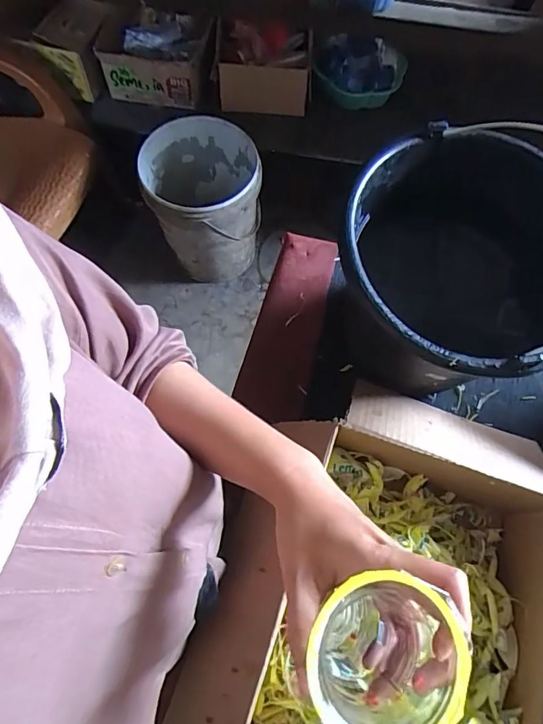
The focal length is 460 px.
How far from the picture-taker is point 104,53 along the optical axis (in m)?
1.207

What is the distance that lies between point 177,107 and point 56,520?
51.43 inches

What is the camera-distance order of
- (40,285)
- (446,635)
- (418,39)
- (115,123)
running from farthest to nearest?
(115,123), (418,39), (40,285), (446,635)

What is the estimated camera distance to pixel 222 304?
1.434 m

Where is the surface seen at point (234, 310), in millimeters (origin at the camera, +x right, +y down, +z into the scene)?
(-111, -156, 1421)

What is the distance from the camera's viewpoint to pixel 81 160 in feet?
4.089

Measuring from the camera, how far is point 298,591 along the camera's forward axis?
24.2 cm

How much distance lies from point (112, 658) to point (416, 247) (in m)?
0.591

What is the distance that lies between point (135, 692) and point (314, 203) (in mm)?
1407

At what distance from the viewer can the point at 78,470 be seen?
235 mm

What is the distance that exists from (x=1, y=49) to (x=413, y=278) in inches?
47.82

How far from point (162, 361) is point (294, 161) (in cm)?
117.8

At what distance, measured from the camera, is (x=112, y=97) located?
128.6cm

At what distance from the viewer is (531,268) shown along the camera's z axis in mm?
615

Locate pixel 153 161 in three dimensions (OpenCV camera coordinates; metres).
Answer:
(-0.313, -0.536, 1.253)

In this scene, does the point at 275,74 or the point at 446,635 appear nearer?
the point at 446,635

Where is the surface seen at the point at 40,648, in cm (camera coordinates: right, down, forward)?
(-10.7, 13.3, 21.8)

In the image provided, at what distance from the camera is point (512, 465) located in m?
0.482

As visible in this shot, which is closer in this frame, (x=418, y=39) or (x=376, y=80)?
(x=418, y=39)

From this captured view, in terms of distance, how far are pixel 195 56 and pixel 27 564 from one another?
4.225ft

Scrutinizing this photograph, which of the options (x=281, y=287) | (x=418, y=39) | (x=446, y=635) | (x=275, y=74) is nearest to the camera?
(x=446, y=635)

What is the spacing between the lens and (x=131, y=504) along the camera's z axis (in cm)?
25.8

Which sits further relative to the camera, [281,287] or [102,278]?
[281,287]
